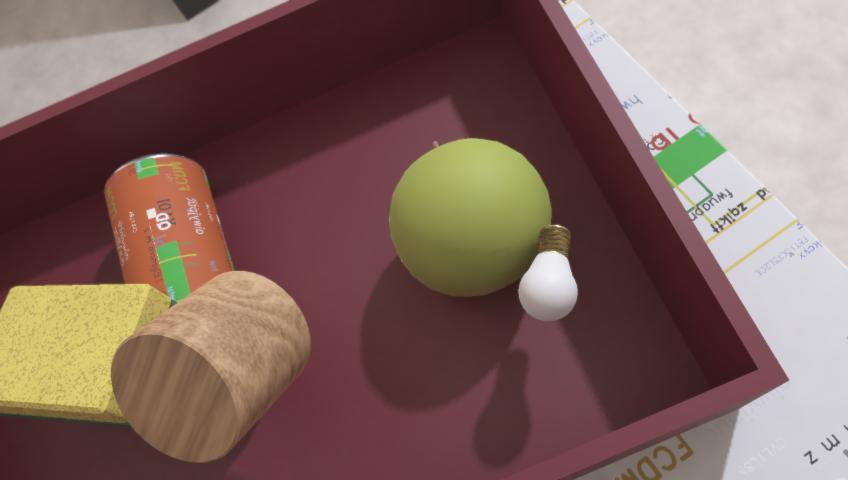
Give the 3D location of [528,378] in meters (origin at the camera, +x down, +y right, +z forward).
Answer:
(0.067, 0.051, 0.347)

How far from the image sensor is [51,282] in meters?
0.411

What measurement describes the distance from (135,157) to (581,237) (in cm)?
25.7

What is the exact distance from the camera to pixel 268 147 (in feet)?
1.375

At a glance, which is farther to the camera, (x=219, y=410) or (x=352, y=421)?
(x=352, y=421)

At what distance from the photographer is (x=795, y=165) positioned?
4.228ft

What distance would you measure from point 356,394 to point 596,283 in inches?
5.23

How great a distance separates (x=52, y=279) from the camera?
0.412 m

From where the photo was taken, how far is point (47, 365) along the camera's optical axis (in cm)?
31.2

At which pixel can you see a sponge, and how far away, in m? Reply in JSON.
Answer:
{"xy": [69, 348], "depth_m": 0.312}

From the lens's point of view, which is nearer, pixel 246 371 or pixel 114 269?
pixel 246 371

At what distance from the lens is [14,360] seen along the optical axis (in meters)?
0.322

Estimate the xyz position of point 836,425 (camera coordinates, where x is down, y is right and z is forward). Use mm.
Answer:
(83, 185, 320)

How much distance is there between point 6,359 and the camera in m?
0.324

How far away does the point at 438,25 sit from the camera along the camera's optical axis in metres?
0.411

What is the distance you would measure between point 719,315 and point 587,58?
12.6 centimetres

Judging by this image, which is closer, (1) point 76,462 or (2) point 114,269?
(1) point 76,462

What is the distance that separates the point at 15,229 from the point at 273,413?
0.672 feet
